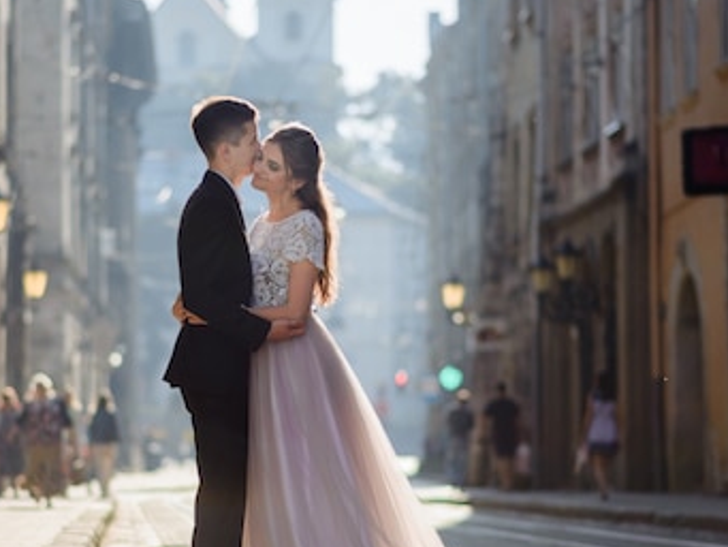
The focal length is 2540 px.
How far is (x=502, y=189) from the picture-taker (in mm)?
50741

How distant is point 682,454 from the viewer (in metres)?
32.3

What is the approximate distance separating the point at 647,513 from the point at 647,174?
12730 mm

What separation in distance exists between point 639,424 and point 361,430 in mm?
26455

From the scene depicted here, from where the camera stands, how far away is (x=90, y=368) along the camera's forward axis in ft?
196

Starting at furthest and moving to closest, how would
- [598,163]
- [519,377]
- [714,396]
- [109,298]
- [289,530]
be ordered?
1. [109,298]
2. [519,377]
3. [598,163]
4. [714,396]
5. [289,530]

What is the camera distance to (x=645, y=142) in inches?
1369

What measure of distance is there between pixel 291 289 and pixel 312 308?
0.18 metres

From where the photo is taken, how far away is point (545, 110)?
4364cm

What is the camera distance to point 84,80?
58714 millimetres

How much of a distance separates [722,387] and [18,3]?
77.4ft

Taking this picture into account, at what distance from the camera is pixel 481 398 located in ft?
169

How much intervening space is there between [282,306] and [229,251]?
25 centimetres

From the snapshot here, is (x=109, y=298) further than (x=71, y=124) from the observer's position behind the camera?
Yes

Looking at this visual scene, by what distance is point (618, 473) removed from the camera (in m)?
34.9

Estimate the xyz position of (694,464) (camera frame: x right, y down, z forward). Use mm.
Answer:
(4162, 2405, 32056)

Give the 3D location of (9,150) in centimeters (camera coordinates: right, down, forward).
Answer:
(-559, -194, 3992)

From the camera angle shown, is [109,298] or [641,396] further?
[109,298]

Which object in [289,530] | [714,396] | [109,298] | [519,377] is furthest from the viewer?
[109,298]

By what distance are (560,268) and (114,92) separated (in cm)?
3562

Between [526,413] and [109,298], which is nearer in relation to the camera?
[526,413]

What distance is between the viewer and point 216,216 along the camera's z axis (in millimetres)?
8093

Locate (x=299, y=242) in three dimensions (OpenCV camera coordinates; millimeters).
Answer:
(-205, -99, 8124)
